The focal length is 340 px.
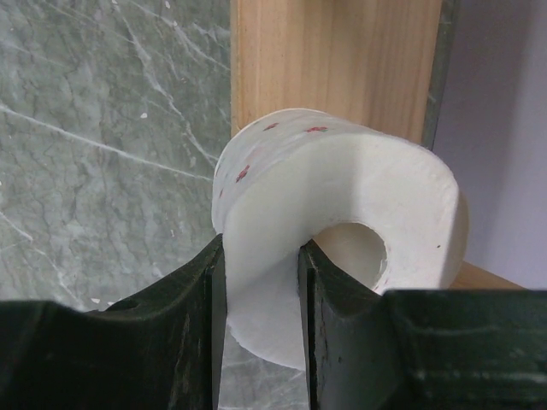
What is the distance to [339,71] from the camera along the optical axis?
0.265 meters

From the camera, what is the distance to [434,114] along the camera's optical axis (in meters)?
0.438

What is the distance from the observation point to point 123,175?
26.8 centimetres

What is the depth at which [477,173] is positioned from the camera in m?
0.431

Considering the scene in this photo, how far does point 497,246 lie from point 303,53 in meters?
0.354

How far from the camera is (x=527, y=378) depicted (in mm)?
30

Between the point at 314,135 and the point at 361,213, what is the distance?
3.5 cm

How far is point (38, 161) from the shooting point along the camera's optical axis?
0.775 feet

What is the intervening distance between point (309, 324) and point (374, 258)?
44 mm

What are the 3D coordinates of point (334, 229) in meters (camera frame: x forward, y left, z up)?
(0.144, -0.023, -0.011)

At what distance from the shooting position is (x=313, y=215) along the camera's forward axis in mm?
126

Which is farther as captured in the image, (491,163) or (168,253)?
(491,163)

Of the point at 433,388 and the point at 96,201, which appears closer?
the point at 433,388

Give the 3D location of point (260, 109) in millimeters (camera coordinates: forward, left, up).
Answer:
(241, 14, 67)

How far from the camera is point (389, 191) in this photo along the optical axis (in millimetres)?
126

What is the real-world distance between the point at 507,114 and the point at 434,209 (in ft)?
1.139

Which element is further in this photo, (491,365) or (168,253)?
(168,253)

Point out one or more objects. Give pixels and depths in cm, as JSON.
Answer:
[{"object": "dotted roll", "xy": [342, 179], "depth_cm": 12.2}]
